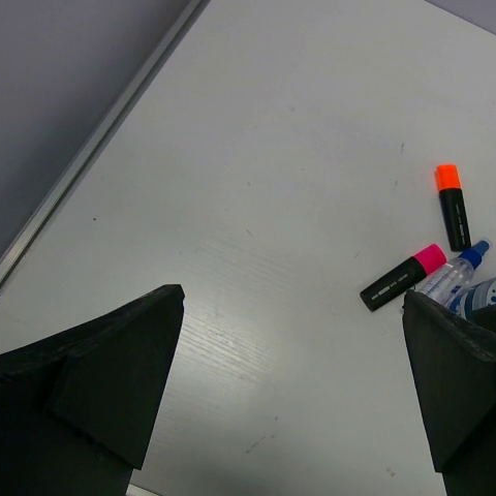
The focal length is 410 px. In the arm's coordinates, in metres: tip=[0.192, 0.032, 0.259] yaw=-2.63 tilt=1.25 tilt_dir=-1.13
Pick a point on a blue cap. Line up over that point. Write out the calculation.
Blue cap: at (475, 253)
Going straight down, the gripper lands at: (243, 363)
Error right in the picture ≈ 0.240 m
Error up in the picture ≈ 0.119 m
Picture right, in the arm's axes = (cos(yaw), sin(yaw)) = (cos(-2.63), sin(-2.63)) = (-0.872, -0.490)
Picture up, in the arm's axes = (-sin(yaw), cos(yaw)) = (0.490, -0.872)
Move = error right × picture right + error up × picture up = 0.240 × (-0.872, -0.490) + 0.119 × (0.490, -0.872) = (-0.151, -0.221) m
Goal = tip + move = (0.192, 0.032) + (-0.151, -0.221) = (0.041, -0.189) m
Distance to move = √((-0.151)² + (-0.221)²) = 0.268 m
Lined up already (within 0.02 m)? 0.268 ≥ 0.02, so no
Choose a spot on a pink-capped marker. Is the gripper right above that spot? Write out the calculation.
Pink-capped marker: at (425, 262)
Going straight down, the gripper lands at: (243, 363)
Error right in the picture ≈ 0.182 m
Error up in the picture ≈ 0.105 m
Picture right, in the arm's axes = (cos(yaw), sin(yaw)) = (cos(-2.63), sin(-2.63)) = (-0.872, -0.490)
Picture up, in the arm's axes = (-sin(yaw), cos(yaw)) = (0.490, -0.872)
Move = error right × picture right + error up × picture up = 0.182 × (-0.872, -0.490) + 0.105 × (0.490, -0.872) = (-0.107, -0.181) m
Goal = tip + move = (0.192, 0.032) + (-0.107, -0.181) = (0.085, -0.149) m
Distance to move = √((-0.107)² + (-0.181)²) = 0.210 m
Lined up (within 0.02 m)? 0.210 ≥ 0.02, so no
